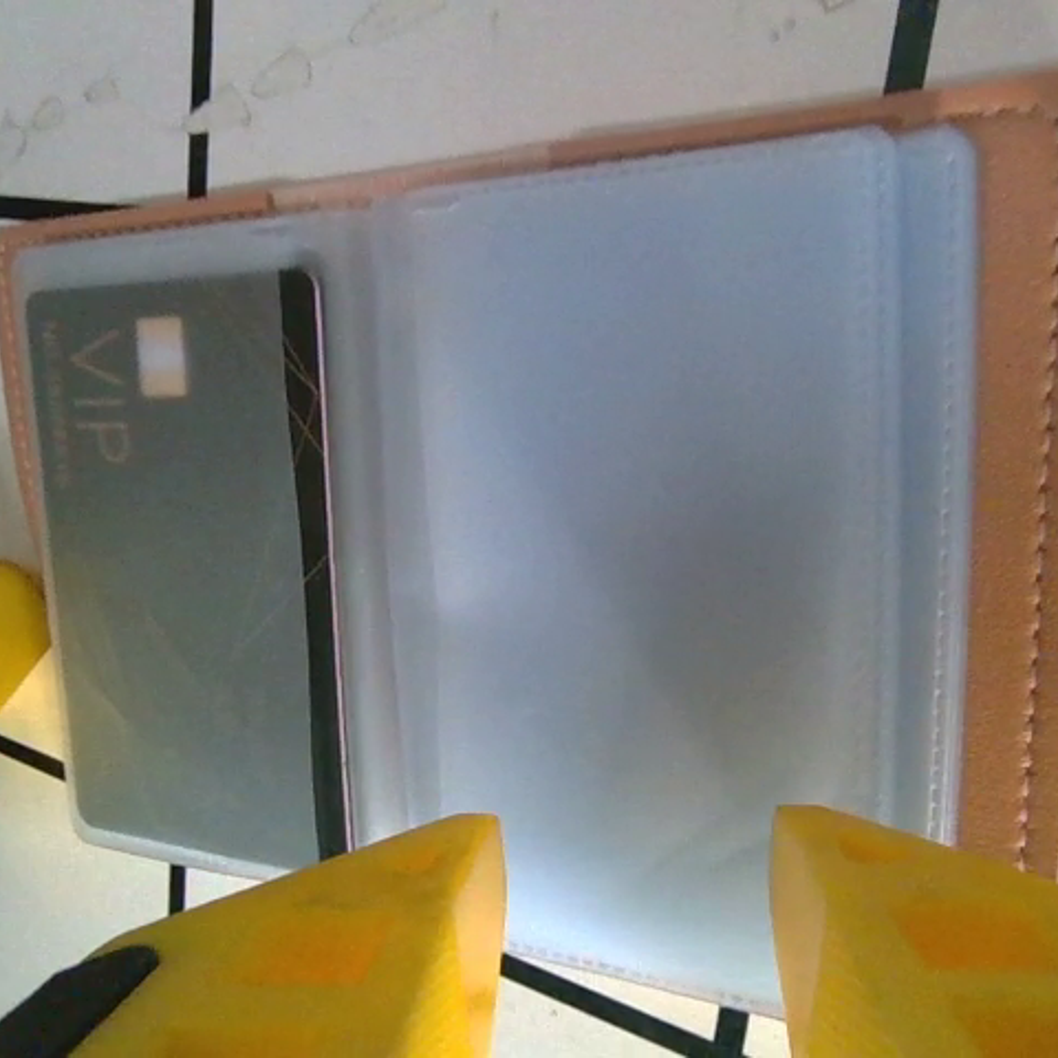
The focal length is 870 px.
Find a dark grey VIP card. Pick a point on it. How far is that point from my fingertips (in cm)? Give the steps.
Where the fingertips would meet: at (633, 859), depth ≈ 9.3 cm
Dark grey VIP card: at (177, 391), depth ≈ 12.4 cm
Ahead = object depth - fingertip depth = 12.4 - 9.3 = 3.1 cm
Right of the fingertips ≈ -6.5 cm
Down from the fingertips ≈ -5.5 cm
Total distance = sqrt(ahead^2 + right^2 + down^2) = sqrt(3.1^2 + (-6.5)^2 + (-5.5)^2) = 9.1 cm
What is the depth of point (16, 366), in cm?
14.7
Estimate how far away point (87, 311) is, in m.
0.129
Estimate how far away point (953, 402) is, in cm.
8.5
